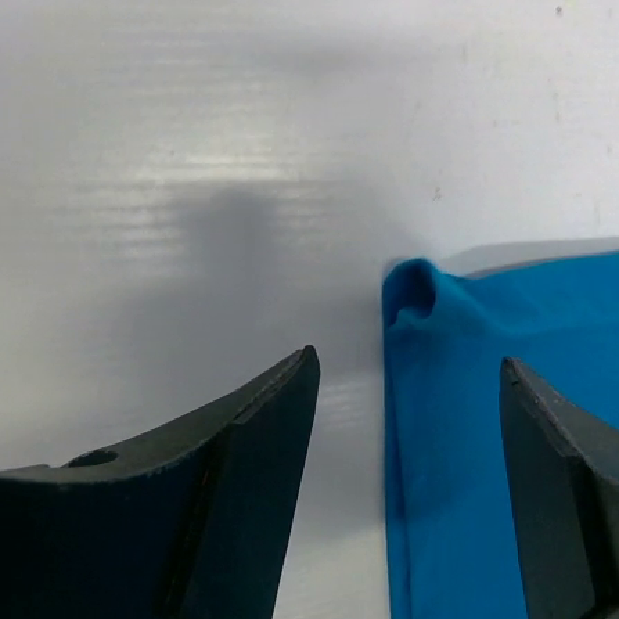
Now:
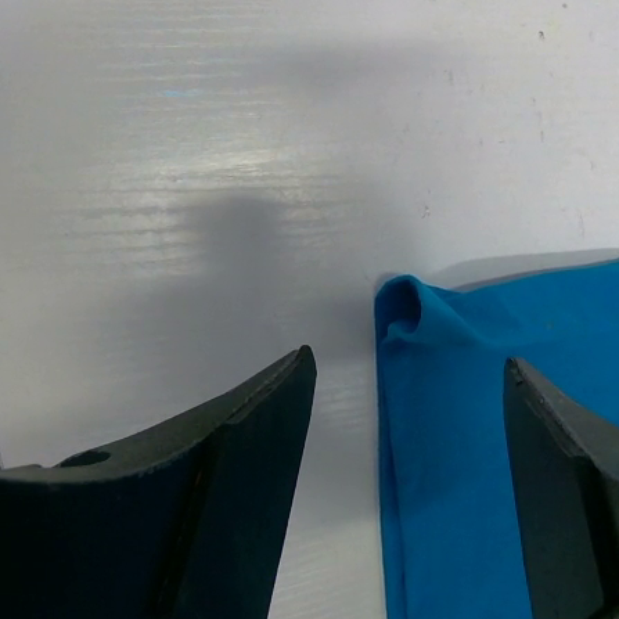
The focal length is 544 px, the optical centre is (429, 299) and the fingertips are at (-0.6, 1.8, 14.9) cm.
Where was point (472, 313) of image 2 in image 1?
[487, 300]
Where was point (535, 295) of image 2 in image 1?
[551, 282]
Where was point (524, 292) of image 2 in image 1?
[540, 279]
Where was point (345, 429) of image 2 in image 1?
[350, 421]
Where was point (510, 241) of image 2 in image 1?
[525, 226]
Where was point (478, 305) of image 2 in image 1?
[492, 291]
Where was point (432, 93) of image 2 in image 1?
[444, 68]
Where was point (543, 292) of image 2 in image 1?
[560, 279]
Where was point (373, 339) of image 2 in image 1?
[380, 327]
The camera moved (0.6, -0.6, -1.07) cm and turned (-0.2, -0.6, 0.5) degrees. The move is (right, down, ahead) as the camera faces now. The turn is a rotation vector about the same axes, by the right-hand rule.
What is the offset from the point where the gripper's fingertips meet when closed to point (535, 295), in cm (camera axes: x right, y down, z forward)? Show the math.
Same point in image 1: (551, 282)
Lens distortion: small
Corrected for the turn = (551, 282) rotated by (0.2, 0.6, -0.5) degrees = (557, 279)
Disparity in x = 557 − 535 = 22 px
Pixels from centre = 557 − 429 = 128 px
Depth = (focal length × move right − pixels from centre × move ahead) / disparity = (544 × 0.6 − 128 × (-1.07)) / 22 = (326.4 − (-136.96)) / 22 = 463.36 / 22 = 21.1 cm
Right of the camera = (x − centre x) × depth / focal length = (535 − 429) × 21.1 / 544 = 4.1 cm
Down from the camera = (y − centre y) × depth / focal length = (295 − 299) × 21.1 / 544 = -0.2 cm
Offset = (right, down, depth) − fingertips = (4.1, -0.2, 21.1) − (-0.6, 1.8, 14.9) = (4.7, -2.0, 6.2) cm
Would closing now pinch that exact spot? no
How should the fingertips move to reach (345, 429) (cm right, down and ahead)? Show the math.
Same point in image 1: (350, 421)
Lens distortion: small
Corrected for the turn = (350, 421) rotated by (0.2, 0.6, -0.5) degrees = (357, 419)
Disparity in x = 357 − 345 = 12 px
Pixels from centre = 357 − 429 = -72 px
Depth = (focal length × move right − pixels from centre × move ahead) / disparity = (544 × 0.6 − (-72) × (-1.07)) / 12 = (326.4 − 77.04) / 12 = 249.36 / 12 = 20.8 cm
Right of the camera = (x − centre x) × depth / focal length = (345 − 429) × 20.8 / 544 = -3.2 cm
Down from the camera = (y − centre y) × depth / focal length = (429 − 299) × 20.8 / 544 = 5.0 cm
Offset = (right, down, depth) − fingertips = (-3.2, 5.0, 20.8) − (-0.6, 1.8, 14.9) = (-2.6, 3.2, 5.9) cm
Would closing now pinch that exact spot? no
